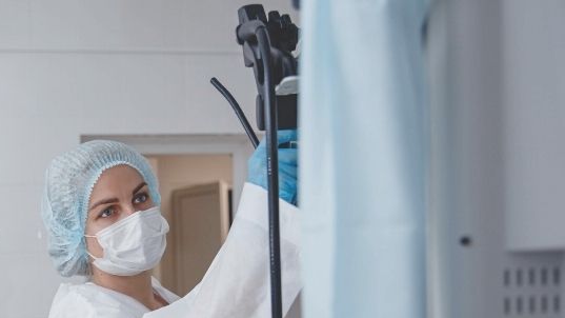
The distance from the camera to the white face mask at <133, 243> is 2.05 metres.
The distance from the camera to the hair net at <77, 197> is 2.06 metres.
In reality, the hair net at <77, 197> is 0.23 metres wide.
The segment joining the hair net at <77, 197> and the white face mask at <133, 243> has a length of 0.14 metres.
